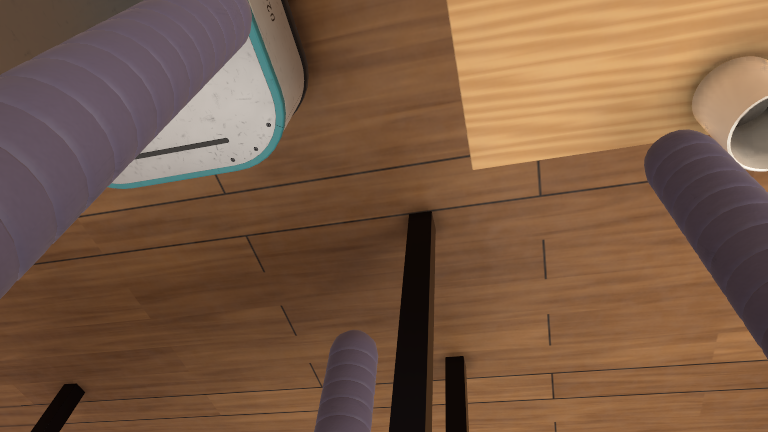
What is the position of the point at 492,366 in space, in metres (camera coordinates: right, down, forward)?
(0.352, 0.488, 1.607)

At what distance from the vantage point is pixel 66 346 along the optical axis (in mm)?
1765

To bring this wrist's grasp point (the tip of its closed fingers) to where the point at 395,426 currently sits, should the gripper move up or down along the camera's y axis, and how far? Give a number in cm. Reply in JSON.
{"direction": "down", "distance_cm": 34.9}

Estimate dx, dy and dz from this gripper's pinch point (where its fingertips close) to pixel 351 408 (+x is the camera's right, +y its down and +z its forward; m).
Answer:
(-0.019, 0.065, 0.006)

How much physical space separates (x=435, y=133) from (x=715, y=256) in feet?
3.476

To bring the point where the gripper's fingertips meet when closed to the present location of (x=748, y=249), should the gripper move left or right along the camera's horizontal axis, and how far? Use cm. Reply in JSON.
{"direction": "right", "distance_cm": 5.5}

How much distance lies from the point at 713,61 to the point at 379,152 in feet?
2.409

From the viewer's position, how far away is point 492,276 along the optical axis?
1.375 m

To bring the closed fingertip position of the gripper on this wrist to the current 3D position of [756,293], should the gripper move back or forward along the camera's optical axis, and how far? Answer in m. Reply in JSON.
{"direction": "back", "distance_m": 0.059}

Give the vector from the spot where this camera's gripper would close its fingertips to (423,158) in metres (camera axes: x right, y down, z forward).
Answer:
(0.085, -0.129, 1.034)

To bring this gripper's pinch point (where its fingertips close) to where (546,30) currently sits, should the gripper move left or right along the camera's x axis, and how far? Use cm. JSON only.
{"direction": "right", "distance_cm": 16.8}

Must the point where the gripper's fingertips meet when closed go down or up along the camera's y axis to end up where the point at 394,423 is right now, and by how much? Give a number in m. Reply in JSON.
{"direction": "down", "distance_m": 0.346}

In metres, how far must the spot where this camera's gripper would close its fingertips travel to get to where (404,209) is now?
1.128

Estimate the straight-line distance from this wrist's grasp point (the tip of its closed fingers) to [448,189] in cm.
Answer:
109.0

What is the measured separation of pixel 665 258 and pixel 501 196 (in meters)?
0.471

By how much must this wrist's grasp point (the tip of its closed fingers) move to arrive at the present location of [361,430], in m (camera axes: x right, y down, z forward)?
(-0.015, 0.070, 0.003)

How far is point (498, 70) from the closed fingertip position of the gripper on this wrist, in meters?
0.475

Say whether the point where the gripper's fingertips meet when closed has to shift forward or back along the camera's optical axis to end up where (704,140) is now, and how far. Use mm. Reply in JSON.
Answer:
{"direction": "back", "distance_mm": 27}

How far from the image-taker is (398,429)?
2.617 ft

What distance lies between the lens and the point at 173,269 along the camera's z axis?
1.479 metres
